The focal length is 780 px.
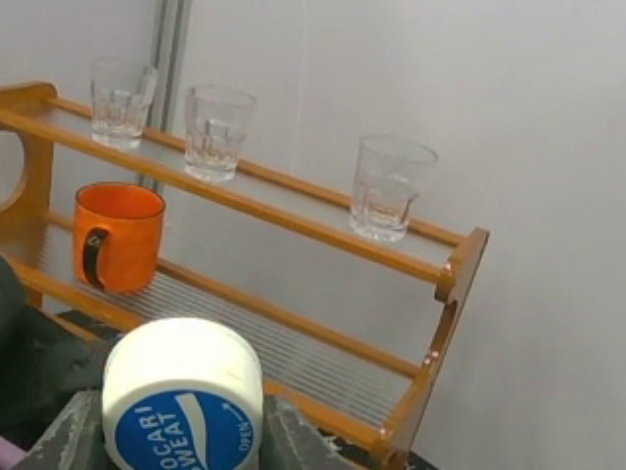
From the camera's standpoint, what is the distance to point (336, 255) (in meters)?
0.910

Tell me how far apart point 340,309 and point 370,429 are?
30.2 centimetres

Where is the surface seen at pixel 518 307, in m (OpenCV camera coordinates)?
(0.195, 0.071, 0.777)

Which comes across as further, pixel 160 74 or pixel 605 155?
pixel 160 74

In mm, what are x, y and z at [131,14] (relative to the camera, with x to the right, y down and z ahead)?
(-225, -272, 960)

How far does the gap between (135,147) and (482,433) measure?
0.462 meters

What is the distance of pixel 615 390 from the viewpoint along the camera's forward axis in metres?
0.732

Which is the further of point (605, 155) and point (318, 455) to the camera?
point (605, 155)

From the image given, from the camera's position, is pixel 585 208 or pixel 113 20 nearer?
pixel 585 208

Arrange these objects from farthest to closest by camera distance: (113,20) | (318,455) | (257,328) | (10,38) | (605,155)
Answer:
1. (113,20)
2. (10,38)
3. (257,328)
4. (605,155)
5. (318,455)

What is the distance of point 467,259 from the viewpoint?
0.613 metres

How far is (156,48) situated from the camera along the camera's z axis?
1004mm

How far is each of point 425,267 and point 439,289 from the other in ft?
0.063

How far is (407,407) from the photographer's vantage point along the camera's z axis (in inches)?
25.11

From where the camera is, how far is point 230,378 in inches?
4.95

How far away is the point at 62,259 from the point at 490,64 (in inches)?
19.86

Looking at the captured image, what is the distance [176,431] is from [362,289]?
2.539 feet

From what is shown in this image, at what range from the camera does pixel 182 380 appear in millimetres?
122

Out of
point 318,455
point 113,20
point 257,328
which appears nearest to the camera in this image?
point 318,455

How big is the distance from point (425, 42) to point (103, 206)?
0.351m

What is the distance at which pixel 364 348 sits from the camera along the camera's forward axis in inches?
29.41

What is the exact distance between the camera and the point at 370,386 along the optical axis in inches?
27.49

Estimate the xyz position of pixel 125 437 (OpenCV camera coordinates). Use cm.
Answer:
(-3.1, 3.4, 12.5)
